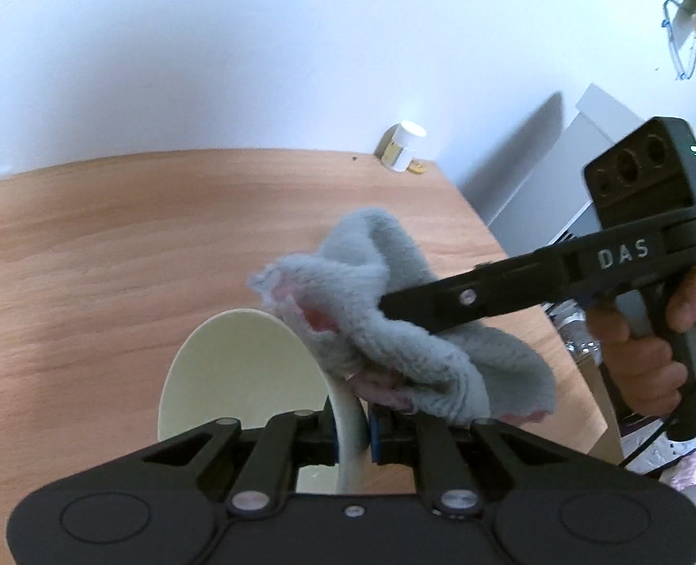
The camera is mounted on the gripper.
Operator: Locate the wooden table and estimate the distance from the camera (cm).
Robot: <116, 248>, 36.0 centimeters
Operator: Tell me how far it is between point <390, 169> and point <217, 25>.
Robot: Approximately 43.9 centimeters.
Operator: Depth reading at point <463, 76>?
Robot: Approximately 54.4 centimeters.
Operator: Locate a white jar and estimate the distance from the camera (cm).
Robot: <401, 143>, 63.2 centimeters
